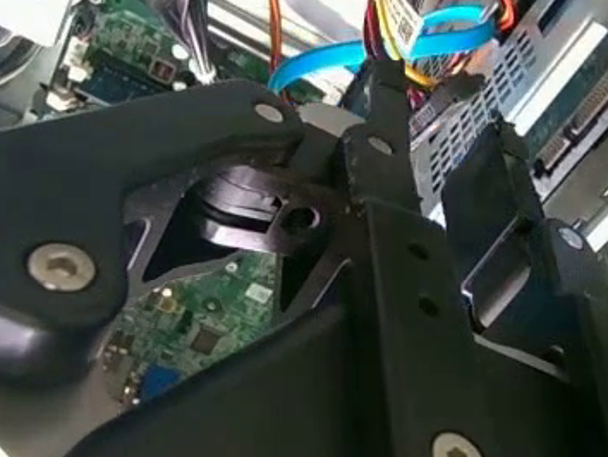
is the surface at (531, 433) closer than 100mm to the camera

yes

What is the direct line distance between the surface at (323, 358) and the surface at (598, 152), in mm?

~132mm

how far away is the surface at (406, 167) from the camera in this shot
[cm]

~11.5cm

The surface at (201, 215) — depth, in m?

~0.106m

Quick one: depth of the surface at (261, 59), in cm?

~32.7cm

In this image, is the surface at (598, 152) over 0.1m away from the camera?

yes

